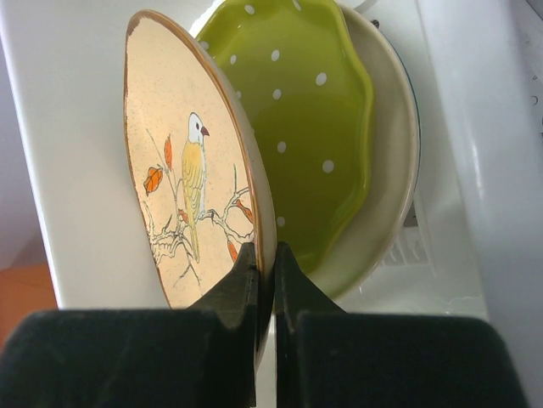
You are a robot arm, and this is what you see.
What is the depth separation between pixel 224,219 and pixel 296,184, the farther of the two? By about 3.2 cm.
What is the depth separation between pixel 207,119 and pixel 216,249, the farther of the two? By about 3.0 cm.
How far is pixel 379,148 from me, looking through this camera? Roughly 16.9 cm.
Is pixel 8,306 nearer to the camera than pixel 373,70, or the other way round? Pixel 373,70 is nearer the lens.
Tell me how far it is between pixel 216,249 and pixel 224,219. About 2.6 cm apart.
